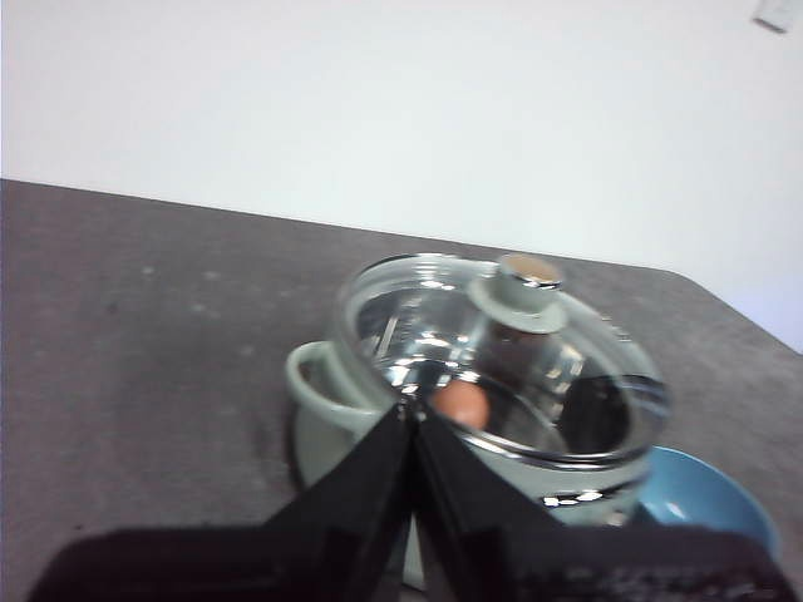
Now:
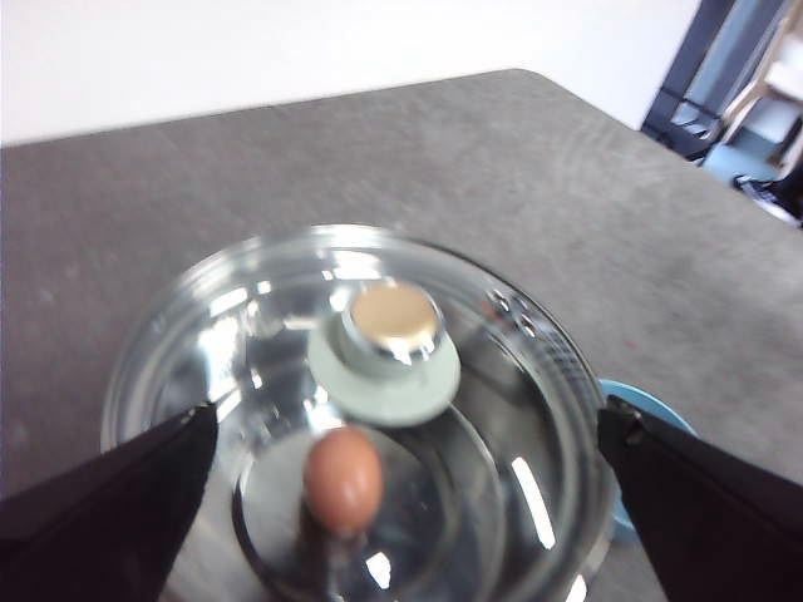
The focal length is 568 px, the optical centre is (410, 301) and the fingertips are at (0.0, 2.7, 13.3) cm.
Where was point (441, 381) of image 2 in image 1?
[550, 322]
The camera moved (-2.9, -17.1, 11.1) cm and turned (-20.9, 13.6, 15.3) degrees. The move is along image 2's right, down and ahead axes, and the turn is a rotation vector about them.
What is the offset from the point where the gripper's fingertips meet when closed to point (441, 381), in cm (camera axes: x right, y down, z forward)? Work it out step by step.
In image 1: (550, 322)
Lens distortion: small
Corrected for the turn = (550, 322) rotated by (20.9, -13.6, -15.3) degrees = (389, 90)
Disparity in y = 90 - 381 = -291 px
Pixels from centre = 90 - 301 = -211 px
Depth = (focal length × move down - pixels from centre × move ahead) / disparity = (568 × (-17.1) - (-211) × 11.1) / (-291) = (-9712.8 - (-2342.1)) / (-291) = -7370.7 / (-291) = 25.3 cm
Right of the camera = (x - centre x) × depth / focal length = (441 - 410) × 25.3 / 568 = 1.4 cm
Down from the camera = (y - centre y) × depth / focal length = (381 - 301) × 25.3 / 568 = 3.6 cm
Offset = (right, down, depth) - fingertips = (1.4, 3.6, 25.3) - (0.0, 2.7, 13.3) = (1.4, 0.9, 12.0) cm
Would the fingertips close on that exact spot? no
